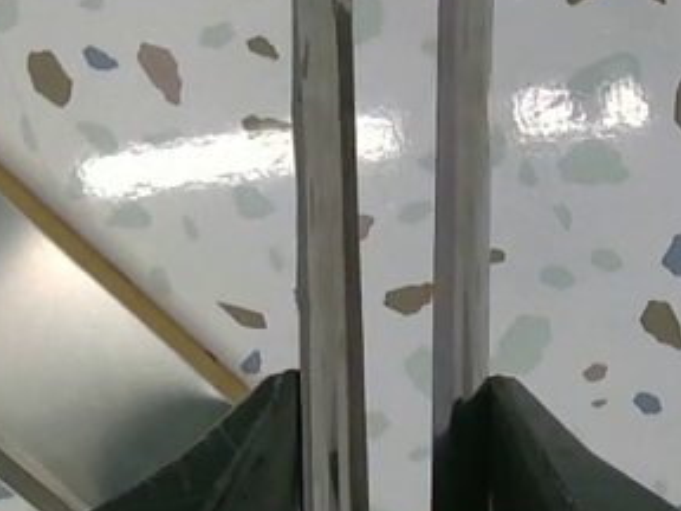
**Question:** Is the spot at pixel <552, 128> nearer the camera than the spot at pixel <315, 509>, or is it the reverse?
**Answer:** The spot at pixel <315, 509>

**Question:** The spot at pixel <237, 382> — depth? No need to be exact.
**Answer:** 35 cm

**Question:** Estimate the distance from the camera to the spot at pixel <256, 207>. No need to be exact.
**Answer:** 31 cm

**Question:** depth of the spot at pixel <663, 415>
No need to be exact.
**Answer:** 30 cm

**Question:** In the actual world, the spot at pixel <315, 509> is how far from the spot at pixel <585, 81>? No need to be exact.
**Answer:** 17 cm

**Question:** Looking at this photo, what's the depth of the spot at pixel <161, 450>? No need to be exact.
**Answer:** 37 cm

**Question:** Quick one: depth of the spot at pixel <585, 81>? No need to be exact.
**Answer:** 26 cm

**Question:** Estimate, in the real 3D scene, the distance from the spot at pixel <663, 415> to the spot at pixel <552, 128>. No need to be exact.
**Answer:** 11 cm

